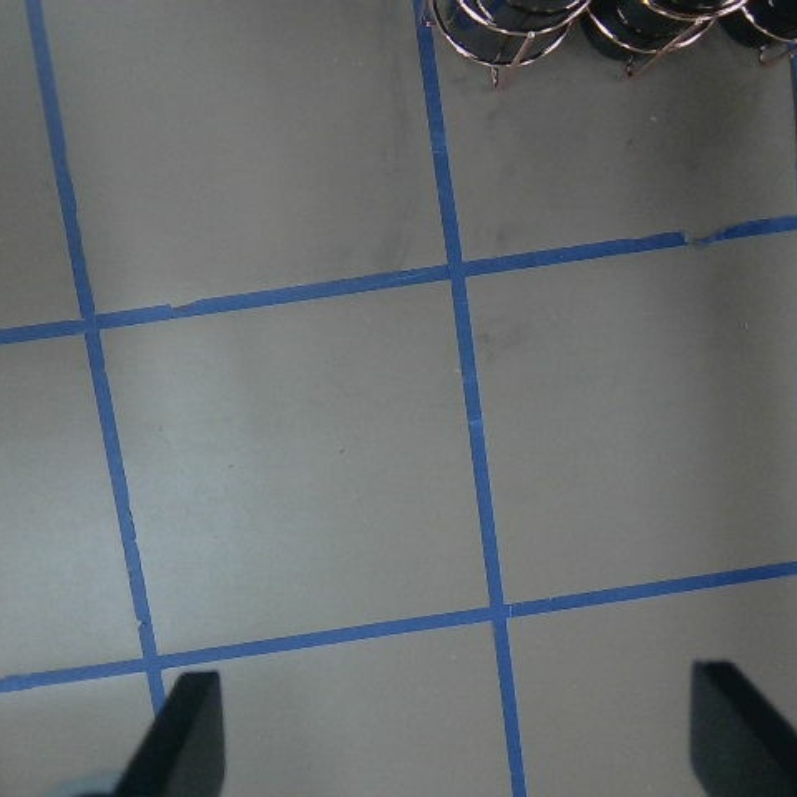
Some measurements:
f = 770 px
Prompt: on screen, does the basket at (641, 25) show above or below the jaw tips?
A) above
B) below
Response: A

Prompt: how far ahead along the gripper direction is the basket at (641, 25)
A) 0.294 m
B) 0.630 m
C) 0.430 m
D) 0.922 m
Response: A

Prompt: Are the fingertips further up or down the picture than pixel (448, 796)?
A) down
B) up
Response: B

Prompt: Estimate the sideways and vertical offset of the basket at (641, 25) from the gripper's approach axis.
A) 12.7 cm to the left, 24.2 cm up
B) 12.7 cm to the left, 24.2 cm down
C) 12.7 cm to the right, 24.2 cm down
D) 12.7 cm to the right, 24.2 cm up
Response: D

